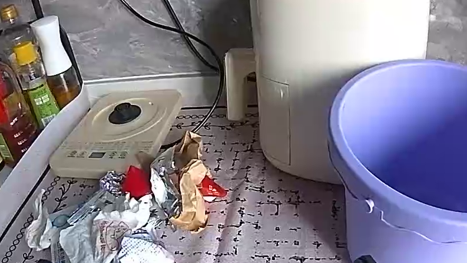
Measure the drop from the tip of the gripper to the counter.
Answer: 208 millimetres.
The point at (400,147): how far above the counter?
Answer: 86 millimetres.
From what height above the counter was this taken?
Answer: 314 millimetres.
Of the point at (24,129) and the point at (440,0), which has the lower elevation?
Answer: The point at (24,129).
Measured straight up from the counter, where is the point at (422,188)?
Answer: 38 millimetres.
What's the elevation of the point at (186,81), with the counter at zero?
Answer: 43 millimetres.
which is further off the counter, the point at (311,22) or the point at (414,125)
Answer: The point at (311,22).
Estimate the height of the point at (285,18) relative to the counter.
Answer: 210 millimetres.
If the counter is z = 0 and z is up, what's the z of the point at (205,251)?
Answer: 0 millimetres.
